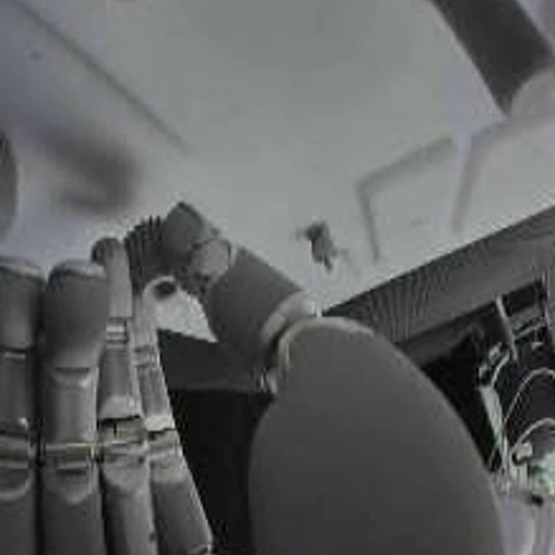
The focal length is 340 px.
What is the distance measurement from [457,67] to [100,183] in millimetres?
135

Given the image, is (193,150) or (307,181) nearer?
(193,150)

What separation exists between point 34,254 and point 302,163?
120mm

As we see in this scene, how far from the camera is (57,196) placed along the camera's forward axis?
109mm

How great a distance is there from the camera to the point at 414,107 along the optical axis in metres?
0.129

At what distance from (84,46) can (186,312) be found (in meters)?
0.185

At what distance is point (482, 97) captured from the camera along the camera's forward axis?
13.4cm

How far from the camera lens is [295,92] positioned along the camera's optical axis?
10.3 centimetres

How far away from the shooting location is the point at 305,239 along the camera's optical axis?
205 millimetres

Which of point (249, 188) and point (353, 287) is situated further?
point (353, 287)

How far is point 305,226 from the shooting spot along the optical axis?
0.191 metres

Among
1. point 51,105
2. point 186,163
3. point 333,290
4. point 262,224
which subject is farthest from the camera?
point 333,290

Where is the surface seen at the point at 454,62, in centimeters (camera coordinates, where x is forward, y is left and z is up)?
(11.0, -6.4, 6.4)

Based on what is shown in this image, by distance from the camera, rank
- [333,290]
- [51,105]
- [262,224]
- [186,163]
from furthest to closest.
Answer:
[333,290] > [262,224] > [186,163] > [51,105]

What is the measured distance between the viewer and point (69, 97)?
8.2 centimetres

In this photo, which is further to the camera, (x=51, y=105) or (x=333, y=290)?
(x=333, y=290)

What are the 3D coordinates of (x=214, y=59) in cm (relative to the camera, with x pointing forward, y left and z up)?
(8.2, 1.4, 4.5)

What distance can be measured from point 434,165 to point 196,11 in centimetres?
13.6

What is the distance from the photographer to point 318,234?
0.633 feet

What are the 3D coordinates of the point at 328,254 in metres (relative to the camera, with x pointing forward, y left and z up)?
(0.190, -0.028, 0.010)

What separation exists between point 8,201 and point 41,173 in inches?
0.66

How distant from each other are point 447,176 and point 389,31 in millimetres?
109

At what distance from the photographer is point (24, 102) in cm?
7.5
